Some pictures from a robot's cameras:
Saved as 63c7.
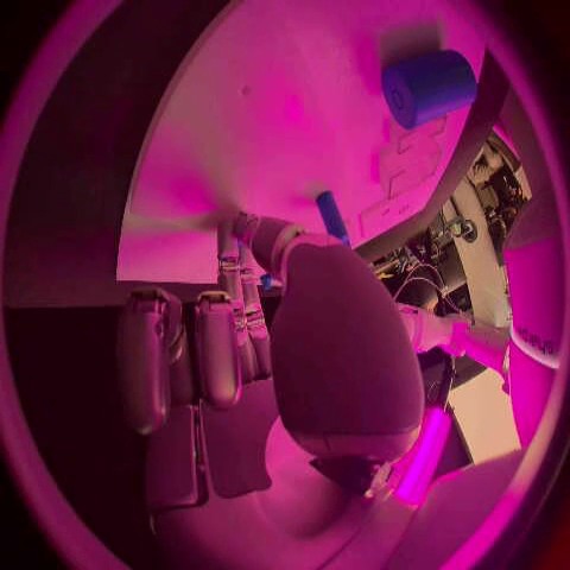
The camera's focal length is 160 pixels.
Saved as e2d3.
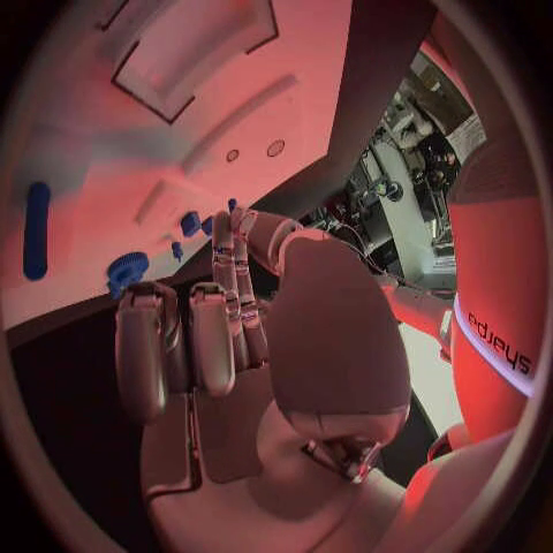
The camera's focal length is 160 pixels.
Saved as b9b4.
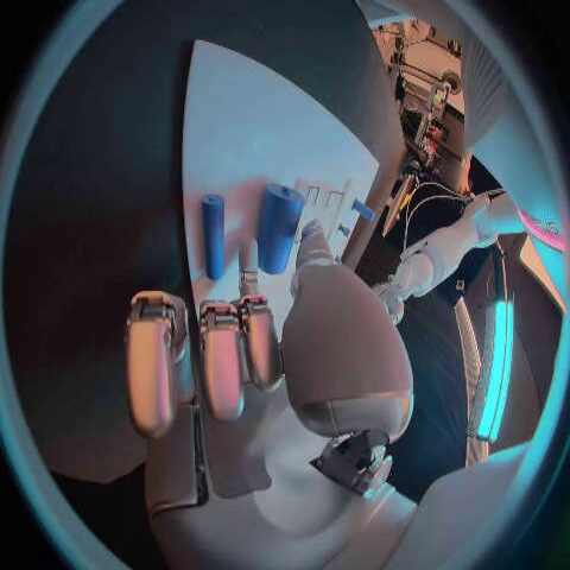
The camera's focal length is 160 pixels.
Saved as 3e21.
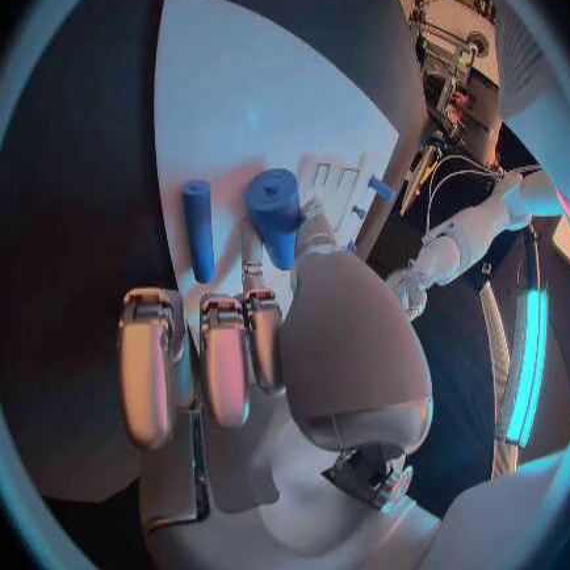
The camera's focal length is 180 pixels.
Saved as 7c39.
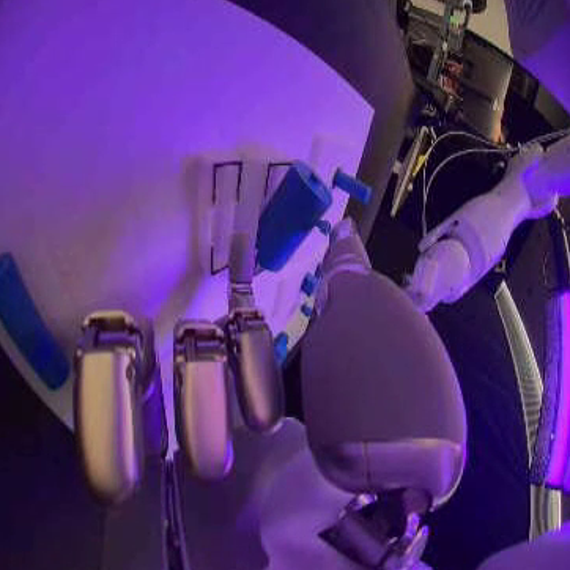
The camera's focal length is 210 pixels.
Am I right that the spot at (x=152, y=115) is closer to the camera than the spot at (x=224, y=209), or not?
yes

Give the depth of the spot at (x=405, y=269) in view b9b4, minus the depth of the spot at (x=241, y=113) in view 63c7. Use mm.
283 millimeters

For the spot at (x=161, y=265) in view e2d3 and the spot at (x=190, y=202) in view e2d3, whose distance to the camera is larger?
the spot at (x=161, y=265) in view e2d3

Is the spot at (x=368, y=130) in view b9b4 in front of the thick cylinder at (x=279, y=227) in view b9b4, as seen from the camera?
no

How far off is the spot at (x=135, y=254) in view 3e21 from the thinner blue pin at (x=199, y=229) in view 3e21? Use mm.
42 millimeters

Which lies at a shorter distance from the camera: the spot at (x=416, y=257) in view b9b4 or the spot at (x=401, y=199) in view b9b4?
the spot at (x=416, y=257) in view b9b4

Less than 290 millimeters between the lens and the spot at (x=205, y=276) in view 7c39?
yes

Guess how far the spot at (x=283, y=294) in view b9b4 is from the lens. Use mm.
251 millimeters

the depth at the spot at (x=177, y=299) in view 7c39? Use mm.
124 millimeters

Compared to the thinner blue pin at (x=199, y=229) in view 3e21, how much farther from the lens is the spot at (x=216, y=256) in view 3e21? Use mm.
41 millimeters

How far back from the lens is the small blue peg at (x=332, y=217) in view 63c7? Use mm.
120 millimeters

